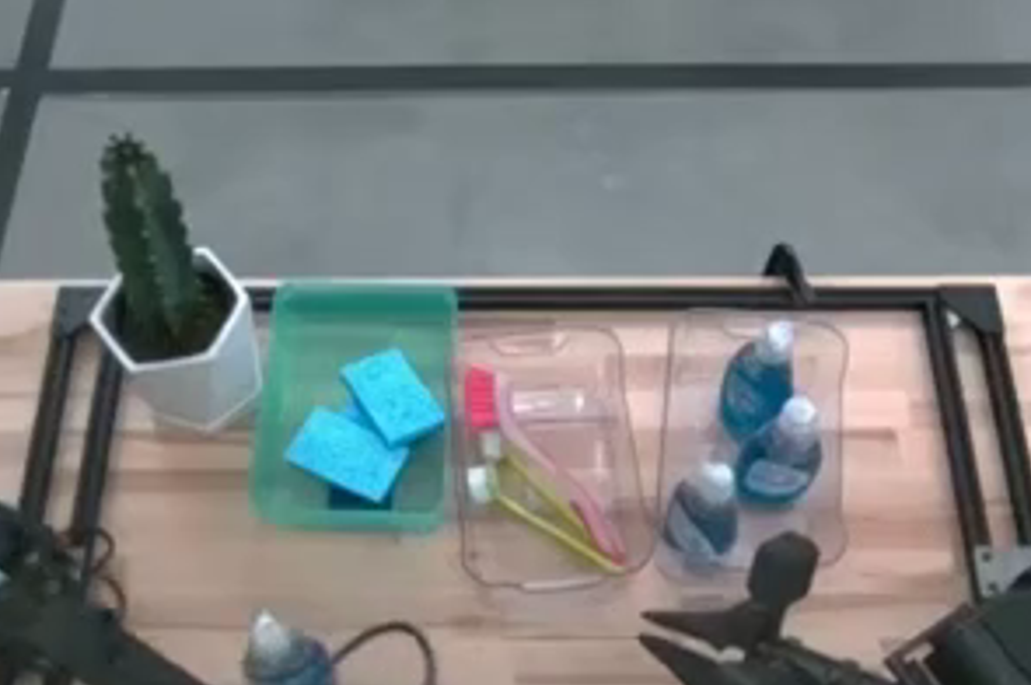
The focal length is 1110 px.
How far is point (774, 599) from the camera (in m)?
0.714
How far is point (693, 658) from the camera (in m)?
0.787
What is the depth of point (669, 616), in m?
0.777
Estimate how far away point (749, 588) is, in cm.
72.0
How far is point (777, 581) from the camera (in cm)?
71.1
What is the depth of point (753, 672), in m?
0.688
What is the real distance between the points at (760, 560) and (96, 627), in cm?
41.4
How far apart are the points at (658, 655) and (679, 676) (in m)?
0.021
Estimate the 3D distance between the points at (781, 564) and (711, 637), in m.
0.076
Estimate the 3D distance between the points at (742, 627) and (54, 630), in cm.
43.0
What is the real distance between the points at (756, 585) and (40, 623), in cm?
44.1
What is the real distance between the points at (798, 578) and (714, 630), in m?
0.066
